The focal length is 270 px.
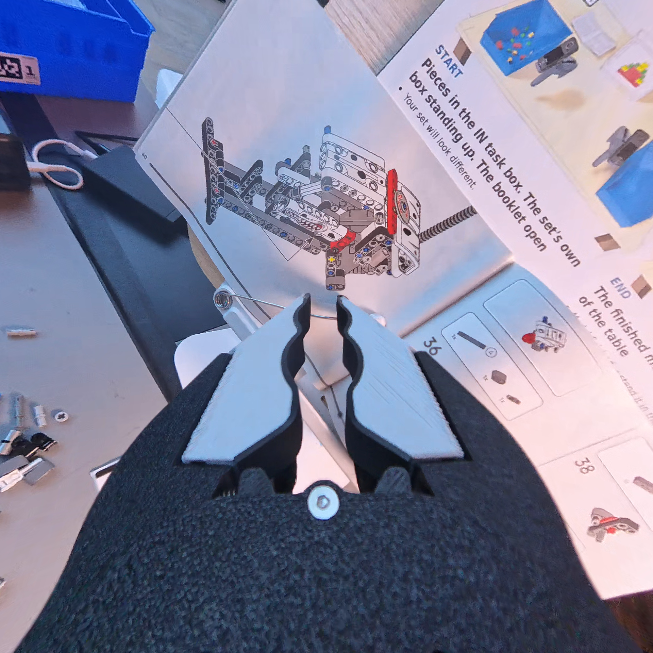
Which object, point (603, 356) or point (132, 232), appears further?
point (132, 232)

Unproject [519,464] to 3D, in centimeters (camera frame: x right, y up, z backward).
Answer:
(4.4, -3.1, -6.2)

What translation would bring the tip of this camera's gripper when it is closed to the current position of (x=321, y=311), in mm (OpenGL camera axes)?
(-3, -6, -3)

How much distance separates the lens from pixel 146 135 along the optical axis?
0.17 metres

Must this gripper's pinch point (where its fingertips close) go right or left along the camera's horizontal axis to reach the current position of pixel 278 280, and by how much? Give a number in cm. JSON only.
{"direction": "left", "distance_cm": 2.8}

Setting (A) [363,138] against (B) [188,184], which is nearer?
(A) [363,138]

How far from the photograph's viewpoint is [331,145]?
14.0 centimetres

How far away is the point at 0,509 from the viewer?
185 millimetres

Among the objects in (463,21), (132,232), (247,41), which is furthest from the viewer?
(132,232)

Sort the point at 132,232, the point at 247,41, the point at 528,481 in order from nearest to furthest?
the point at 528,481 → the point at 247,41 → the point at 132,232

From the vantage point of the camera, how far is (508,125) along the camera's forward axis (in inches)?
4.81

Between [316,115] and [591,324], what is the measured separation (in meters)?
0.17

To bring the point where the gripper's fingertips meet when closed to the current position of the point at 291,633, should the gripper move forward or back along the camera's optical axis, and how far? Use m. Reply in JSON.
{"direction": "back", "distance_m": 0.115}

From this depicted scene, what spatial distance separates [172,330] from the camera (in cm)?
29.9

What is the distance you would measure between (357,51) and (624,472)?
0.24 m

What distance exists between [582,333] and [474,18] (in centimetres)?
14.6

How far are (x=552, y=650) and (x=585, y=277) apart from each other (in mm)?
142

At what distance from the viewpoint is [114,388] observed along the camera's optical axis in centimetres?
24.8

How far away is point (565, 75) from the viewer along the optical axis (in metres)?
0.11

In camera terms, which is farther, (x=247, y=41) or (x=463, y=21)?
(x=247, y=41)

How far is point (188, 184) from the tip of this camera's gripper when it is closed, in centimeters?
11.1

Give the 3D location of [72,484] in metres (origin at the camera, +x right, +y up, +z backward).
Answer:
(-0.193, -0.120, -0.209)

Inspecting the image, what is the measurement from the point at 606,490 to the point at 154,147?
314 mm

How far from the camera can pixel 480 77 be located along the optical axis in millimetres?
121

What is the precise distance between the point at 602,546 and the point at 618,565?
1.5 cm

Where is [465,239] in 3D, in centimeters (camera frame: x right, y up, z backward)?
(6.7, 4.2, -13.3)

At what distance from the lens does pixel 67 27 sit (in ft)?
0.95
